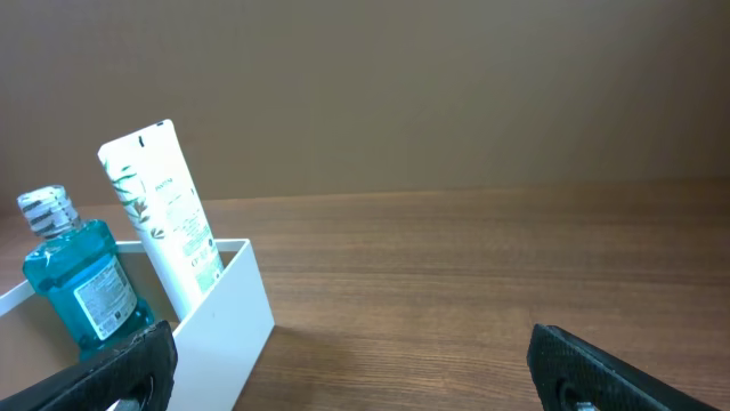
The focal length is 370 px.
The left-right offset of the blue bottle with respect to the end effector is 9 in to the left.
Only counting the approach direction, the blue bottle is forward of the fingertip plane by 7 in.
